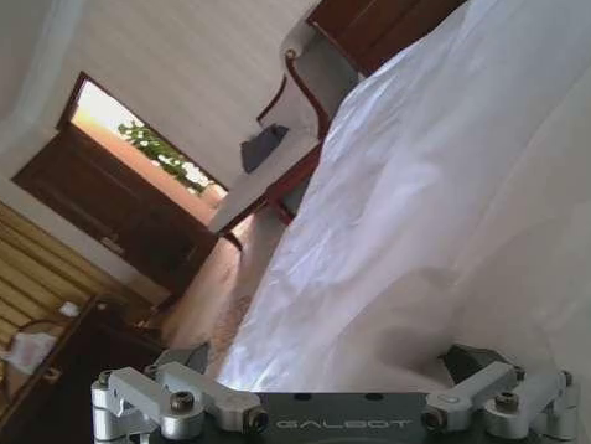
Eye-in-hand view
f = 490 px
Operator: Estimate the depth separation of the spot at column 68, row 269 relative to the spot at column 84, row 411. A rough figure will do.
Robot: Depth difference is 1.7 m.
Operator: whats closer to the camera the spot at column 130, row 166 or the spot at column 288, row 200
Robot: The spot at column 288, row 200 is the nearer one.
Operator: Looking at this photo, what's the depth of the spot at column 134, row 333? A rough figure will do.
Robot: It's about 3.5 m away.
